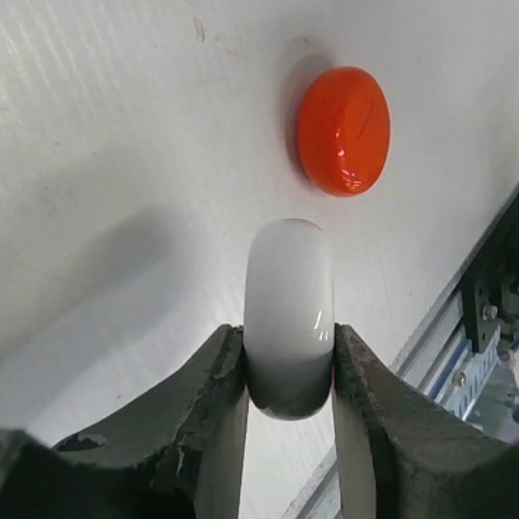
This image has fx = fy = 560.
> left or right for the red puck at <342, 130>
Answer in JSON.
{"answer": "right"}
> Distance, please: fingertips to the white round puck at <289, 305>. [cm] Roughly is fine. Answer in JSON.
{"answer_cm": 3}
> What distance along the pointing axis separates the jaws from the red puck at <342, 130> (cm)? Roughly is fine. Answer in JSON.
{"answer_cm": 8}
